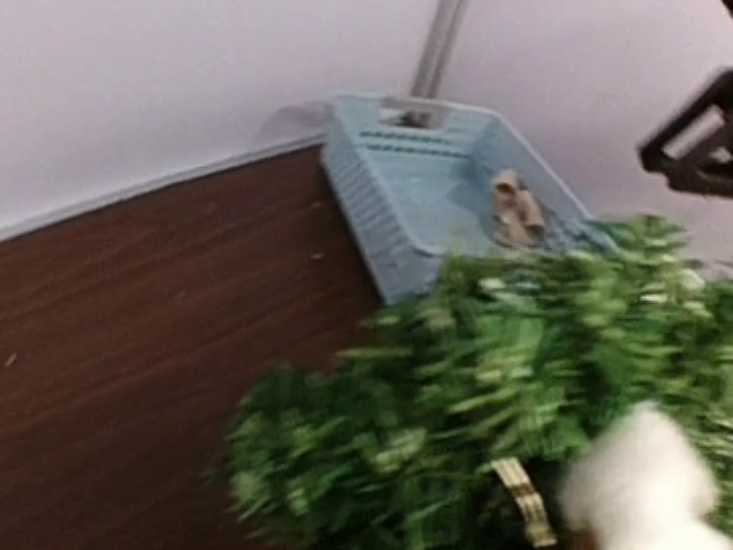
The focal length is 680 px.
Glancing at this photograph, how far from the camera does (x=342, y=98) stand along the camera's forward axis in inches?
28.04

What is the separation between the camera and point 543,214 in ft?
2.23

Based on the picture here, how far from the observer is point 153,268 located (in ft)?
1.78

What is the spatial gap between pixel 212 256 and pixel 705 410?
464 mm

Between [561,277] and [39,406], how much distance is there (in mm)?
358

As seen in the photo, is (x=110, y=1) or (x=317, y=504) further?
(x=110, y=1)

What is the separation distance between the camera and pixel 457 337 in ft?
0.52

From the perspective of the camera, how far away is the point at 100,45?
0.54 meters

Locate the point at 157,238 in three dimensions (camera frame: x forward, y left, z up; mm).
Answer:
(576, 181, 33)

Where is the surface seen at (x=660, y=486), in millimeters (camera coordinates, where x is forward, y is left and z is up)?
(137, -66, -46)

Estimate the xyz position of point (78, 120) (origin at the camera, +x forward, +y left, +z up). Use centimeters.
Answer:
(56.4, 25.5, 14.1)

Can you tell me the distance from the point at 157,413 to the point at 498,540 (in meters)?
0.32

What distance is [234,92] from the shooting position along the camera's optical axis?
69.0 centimetres

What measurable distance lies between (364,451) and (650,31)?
718 mm

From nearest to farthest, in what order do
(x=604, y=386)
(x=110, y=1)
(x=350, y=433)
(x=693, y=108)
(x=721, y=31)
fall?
(x=604, y=386)
(x=350, y=433)
(x=693, y=108)
(x=110, y=1)
(x=721, y=31)

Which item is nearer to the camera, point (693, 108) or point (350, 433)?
point (350, 433)

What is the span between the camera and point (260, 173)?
70.1 cm

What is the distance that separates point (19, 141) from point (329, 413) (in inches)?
18.58

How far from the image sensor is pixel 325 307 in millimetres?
556

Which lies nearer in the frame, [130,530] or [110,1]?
[130,530]

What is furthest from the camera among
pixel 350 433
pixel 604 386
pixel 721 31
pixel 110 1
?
pixel 721 31

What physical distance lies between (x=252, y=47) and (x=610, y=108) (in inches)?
16.68

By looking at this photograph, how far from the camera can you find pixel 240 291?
546 mm
